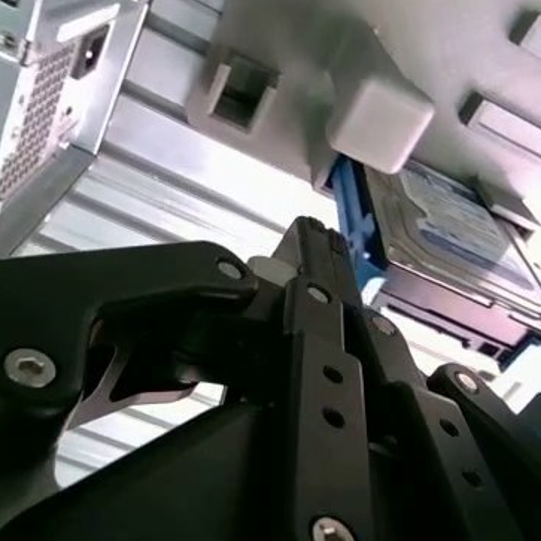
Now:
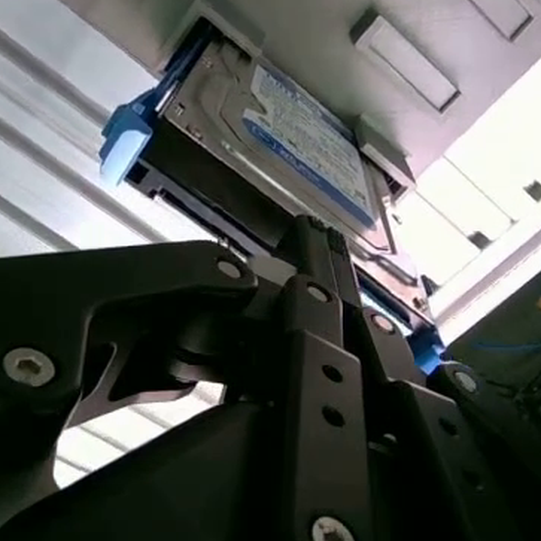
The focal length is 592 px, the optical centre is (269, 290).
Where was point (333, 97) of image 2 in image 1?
[452, 167]
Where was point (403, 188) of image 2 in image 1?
[530, 232]
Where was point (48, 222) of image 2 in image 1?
hidden
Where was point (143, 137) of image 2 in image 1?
[383, 281]
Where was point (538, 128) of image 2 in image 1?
out of view
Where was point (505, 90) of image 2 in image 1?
out of view
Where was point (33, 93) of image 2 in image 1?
[209, 215]
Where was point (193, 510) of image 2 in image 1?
on the gripper
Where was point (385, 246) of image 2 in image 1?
out of view
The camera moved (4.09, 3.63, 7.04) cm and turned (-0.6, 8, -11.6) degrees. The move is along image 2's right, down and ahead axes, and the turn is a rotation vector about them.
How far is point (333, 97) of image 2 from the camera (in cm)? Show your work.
Same point in image 1: (452, 167)
Lens distortion: small
With the camera's turn undone = (452, 167) rotated by (0.6, -8, 11.6) degrees = (386, 195)
Disparity in y = 195 - 97 = 98 px
Pixels from centre = 195 - 290 = -95 px
Depth = (focal length * move down - pixels from centre * move ahead) / disparity = (592 * 3.63 - (-95) * 7.04) / 98 = (2148.96 - (-668.8)) / 98 = 2817.76 / 98 = 28.8 cm
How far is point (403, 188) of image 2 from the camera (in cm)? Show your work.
Same point in image 1: (530, 232)
Lens distortion: small
With the camera's turn undone = (530, 232) rotated by (0.6, -8, 11.6) degrees = (444, 272)
Disparity in y = 272 - 188 = 84 px
Pixels from centre = 272 - 290 = -18 px
Depth = (focal length * move down - pixels from centre * move ahead) / disparity = (592 * 3.63 - (-18) * 7.04) / 84 = (2148.96 - (-126.72)) / 84 = 2275.68 / 84 = 27.1 cm
